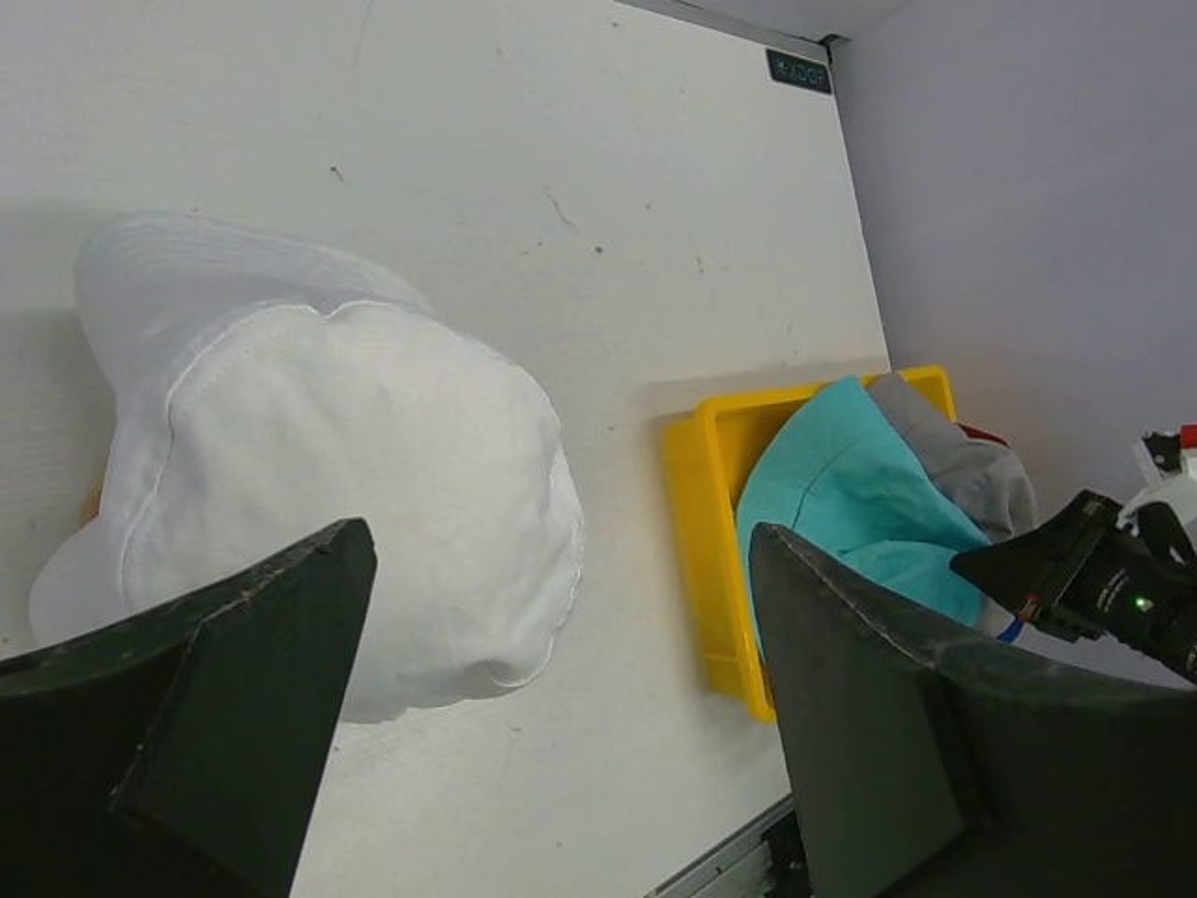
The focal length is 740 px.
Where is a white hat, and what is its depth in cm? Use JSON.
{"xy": [358, 487], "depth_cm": 20.6}
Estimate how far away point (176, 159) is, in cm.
40.1
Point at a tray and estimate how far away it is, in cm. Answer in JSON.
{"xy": [700, 562], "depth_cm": 57.4}
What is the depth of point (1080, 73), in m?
0.687
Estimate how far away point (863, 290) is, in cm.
79.7
